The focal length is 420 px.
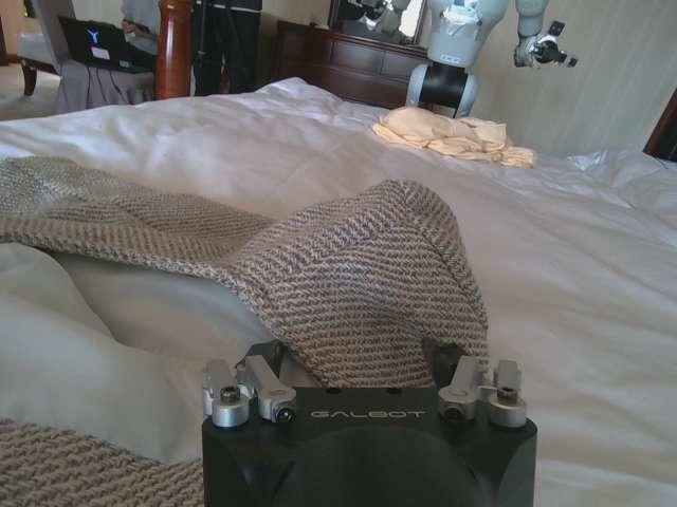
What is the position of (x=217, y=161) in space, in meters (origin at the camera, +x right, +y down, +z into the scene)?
(-0.158, -0.130, 0.564)

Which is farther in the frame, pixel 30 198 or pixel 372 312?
pixel 30 198

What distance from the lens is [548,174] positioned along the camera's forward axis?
104.8cm

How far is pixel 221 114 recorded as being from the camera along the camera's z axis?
0.85 meters

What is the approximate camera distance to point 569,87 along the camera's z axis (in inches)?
116.84

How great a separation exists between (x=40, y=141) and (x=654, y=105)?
3659 mm

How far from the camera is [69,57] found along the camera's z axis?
7.785ft

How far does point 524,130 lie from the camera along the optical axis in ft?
10.33

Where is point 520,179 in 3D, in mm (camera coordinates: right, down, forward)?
(438, -182, 964)

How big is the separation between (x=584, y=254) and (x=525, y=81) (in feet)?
9.86

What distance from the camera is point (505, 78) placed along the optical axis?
3043mm

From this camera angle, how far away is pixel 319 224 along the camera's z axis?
23.5cm

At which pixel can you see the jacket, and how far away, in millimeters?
(360, 276), 216 millimeters

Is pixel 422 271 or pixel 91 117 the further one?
pixel 91 117

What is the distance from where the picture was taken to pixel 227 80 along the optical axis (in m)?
2.13

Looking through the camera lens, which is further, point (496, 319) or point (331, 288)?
point (496, 319)

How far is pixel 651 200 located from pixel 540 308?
28.00 inches

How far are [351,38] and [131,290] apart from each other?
293.8 centimetres
